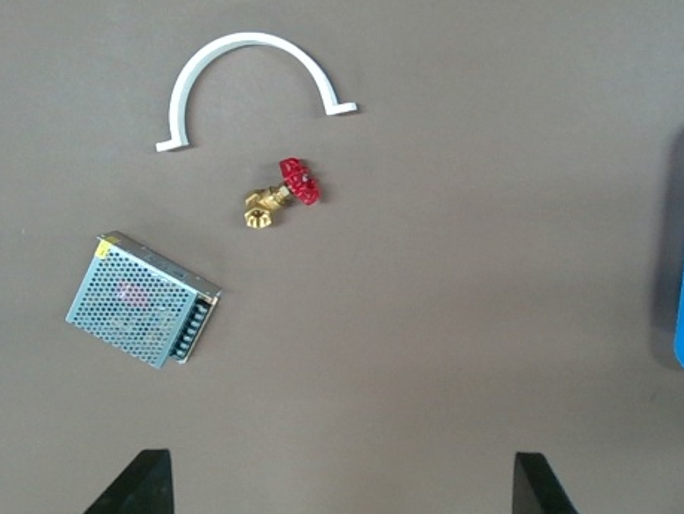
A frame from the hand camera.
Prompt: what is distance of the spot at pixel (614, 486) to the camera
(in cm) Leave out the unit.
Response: 63.6

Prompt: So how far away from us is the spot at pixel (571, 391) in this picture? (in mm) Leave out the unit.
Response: 617

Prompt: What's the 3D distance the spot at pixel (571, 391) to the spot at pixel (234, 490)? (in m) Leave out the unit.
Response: 0.403

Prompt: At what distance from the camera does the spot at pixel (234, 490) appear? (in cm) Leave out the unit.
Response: 67.9

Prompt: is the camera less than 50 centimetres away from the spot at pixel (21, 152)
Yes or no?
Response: no

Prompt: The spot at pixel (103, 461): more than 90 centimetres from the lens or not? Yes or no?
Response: no

